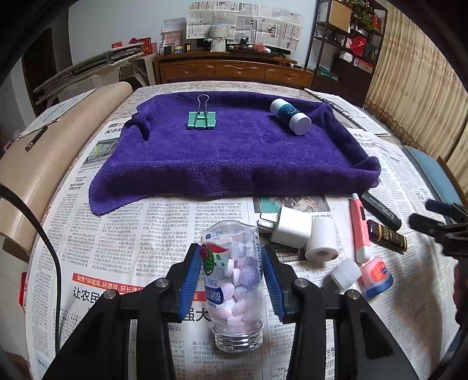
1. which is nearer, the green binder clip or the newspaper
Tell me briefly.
The newspaper, it seems.
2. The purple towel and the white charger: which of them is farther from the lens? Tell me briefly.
Looks like the purple towel.
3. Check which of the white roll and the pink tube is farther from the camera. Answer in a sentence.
The more distant is the pink tube.
